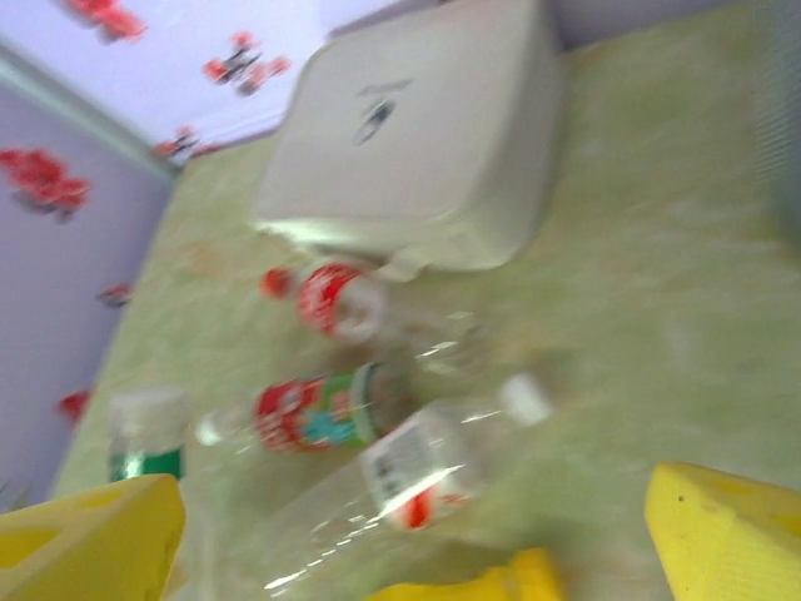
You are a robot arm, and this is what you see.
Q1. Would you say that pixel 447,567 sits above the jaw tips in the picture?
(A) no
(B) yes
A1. A

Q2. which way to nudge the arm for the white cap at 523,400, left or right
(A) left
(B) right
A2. B

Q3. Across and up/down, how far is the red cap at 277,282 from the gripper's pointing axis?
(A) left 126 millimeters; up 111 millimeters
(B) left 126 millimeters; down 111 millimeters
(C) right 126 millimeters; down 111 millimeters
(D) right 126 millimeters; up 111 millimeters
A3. B

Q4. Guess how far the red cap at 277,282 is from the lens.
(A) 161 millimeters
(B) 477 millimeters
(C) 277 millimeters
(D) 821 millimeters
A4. B

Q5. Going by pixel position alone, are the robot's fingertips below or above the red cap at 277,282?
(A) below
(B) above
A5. A

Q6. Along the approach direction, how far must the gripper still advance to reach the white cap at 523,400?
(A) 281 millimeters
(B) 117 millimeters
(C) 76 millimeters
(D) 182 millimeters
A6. D

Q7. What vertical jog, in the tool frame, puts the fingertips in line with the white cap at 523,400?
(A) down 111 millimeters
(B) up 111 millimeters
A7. A

